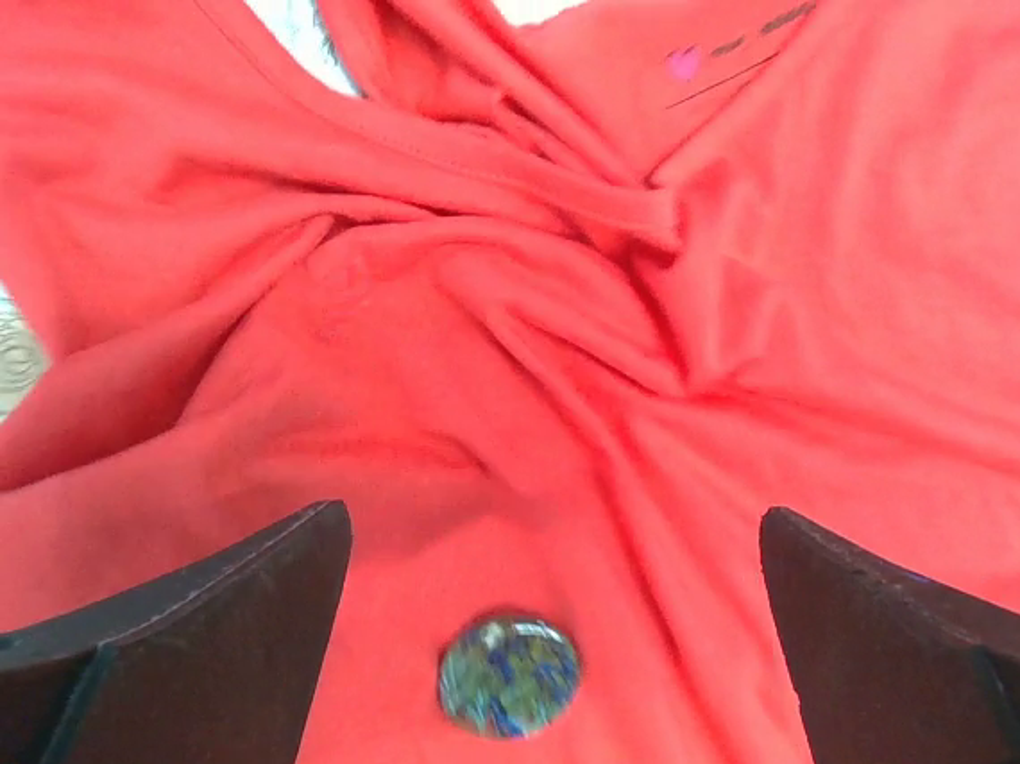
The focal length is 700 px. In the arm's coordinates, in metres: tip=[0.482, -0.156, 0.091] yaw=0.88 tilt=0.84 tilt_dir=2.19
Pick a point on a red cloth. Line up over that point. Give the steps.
Red cloth: pixel (566, 326)
Where the gripper would land: (498, 481)
Gap right in the image ≈ 0.017 m
Gap up in the image ≈ 0.045 m
Image right, in the arm's axes = (cos(yaw), sin(yaw)) = (cos(0.88), sin(0.88)) = (0.637, 0.771)
Image up, in the arm's axes = (-sin(yaw), cos(yaw)) = (-0.771, 0.637)
Move = gap right · image right + gap up · image up = 0.017 · (0.637, 0.771) + 0.045 · (-0.771, 0.637) = (-0.024, 0.042) m
Goal = tip + move = (0.482, -0.156) + (-0.024, 0.042) = (0.458, -0.114) m
Length of the move = √((-0.024)² + 0.042²) = 0.048 m
Lined up already (within 0.02 m)? 0.048 ≥ 0.02, so no
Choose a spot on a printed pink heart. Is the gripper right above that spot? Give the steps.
Printed pink heart: pixel (682, 61)
Where the gripper would land: (498, 481)
Gap right in the image ≈ 0.056 m
Gap up in the image ≈ 0.125 m
Image right, in the arm's axes = (cos(yaw), sin(yaw)) = (cos(0.88), sin(0.88)) = (0.637, 0.771)
Image up, in the arm's axes = (-sin(yaw), cos(yaw)) = (-0.771, 0.637)
Move = gap right · image right + gap up · image up = 0.056 · (0.637, 0.771) + 0.125 · (-0.771, 0.637) = (-0.061, 0.123) m
Goal = tip + move = (0.482, -0.156) + (-0.061, 0.123) = (0.421, -0.033) m
Length of the move = √((-0.061)² + 0.123²) = 0.137 m
Lined up (within 0.02 m)? 0.137 ≥ 0.02, so no
